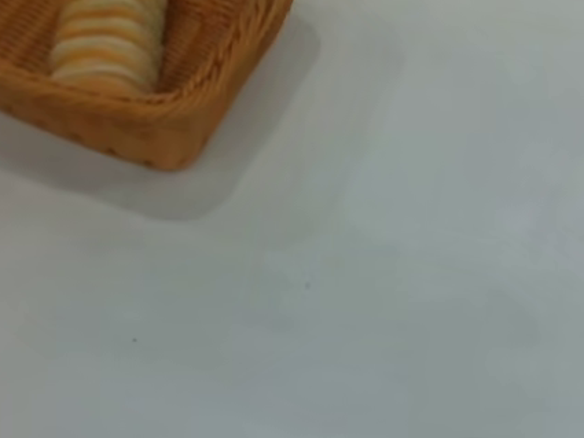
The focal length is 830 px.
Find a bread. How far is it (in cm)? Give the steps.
Pixel: (113, 19)
Edge pixels: (60, 18), (164, 28)
Size in pixels = √((164 - 60)² + (28 - 18)²) = 104 px
Real size ≈ 6.5 cm
Depth = focal length · real size / size in pixels = 830 · 6.5 / 104 = 51.9 cm
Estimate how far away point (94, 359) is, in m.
0.448
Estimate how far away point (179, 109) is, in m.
0.447
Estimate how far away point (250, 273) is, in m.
0.483
